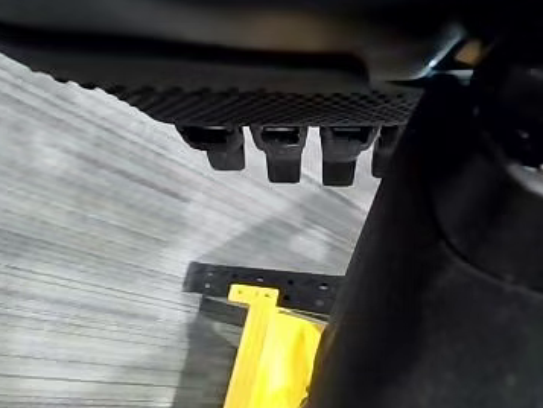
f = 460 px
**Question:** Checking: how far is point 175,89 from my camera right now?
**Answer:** 82 millimeters from the camera.

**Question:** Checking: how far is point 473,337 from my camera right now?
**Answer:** 66 millimeters from the camera.

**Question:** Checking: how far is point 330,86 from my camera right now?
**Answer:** 69 millimeters from the camera.

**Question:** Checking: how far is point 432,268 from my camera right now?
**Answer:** 65 millimeters from the camera.

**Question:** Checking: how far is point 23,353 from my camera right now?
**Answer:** 584 millimeters from the camera.

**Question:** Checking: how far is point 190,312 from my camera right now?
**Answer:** 721 millimeters from the camera.

